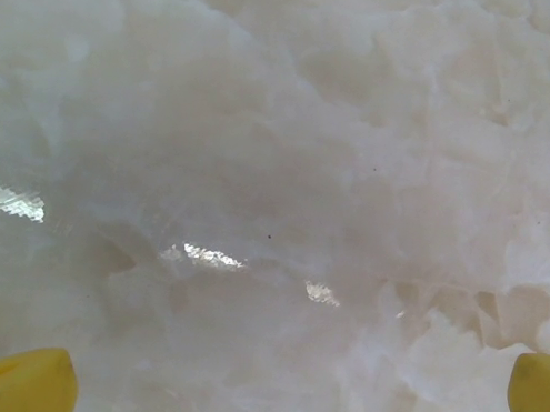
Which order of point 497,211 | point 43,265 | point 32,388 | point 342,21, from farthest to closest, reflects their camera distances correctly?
point 497,211 > point 342,21 > point 43,265 > point 32,388

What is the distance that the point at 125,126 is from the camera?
0.394ft

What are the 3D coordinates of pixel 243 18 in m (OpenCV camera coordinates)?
(-0.009, -0.056, 0.131)

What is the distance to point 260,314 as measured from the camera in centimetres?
13.2

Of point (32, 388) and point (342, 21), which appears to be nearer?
point (32, 388)

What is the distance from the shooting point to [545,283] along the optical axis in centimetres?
17.0

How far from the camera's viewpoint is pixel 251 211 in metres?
0.132

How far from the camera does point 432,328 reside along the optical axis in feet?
0.500

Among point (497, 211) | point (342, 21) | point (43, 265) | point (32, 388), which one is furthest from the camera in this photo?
point (497, 211)

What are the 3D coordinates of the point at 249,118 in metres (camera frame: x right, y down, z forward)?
(-0.008, -0.026, 0.132)

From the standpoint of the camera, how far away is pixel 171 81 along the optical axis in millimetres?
124

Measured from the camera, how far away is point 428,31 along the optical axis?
153mm

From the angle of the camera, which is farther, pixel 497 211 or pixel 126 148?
pixel 497 211

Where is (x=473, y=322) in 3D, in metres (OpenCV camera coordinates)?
(0.074, 0.043, 0.158)

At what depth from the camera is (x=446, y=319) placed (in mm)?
154

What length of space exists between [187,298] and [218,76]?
6.5 cm

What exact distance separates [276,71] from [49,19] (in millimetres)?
62

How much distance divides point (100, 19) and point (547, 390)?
135 millimetres

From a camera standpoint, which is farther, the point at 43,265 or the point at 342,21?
the point at 342,21

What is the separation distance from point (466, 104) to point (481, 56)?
0.067 ft

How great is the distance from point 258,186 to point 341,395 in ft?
0.241

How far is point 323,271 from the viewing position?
13.9 cm

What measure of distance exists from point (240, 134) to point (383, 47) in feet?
0.195
